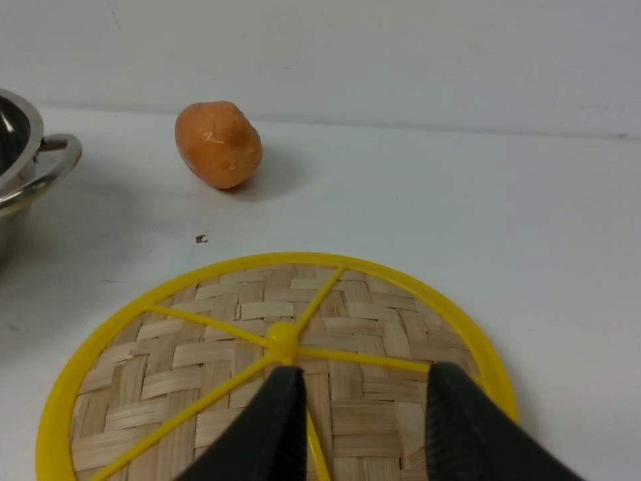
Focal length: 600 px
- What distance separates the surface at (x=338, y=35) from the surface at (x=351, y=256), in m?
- 0.241 meters
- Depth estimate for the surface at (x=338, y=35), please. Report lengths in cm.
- 55.3 centimeters
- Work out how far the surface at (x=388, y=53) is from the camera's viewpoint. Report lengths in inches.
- 21.9 inches
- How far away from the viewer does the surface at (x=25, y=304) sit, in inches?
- 14.9 inches
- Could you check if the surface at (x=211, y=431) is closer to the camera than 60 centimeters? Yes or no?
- yes
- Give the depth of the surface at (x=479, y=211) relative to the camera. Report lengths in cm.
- 46.1 centimeters
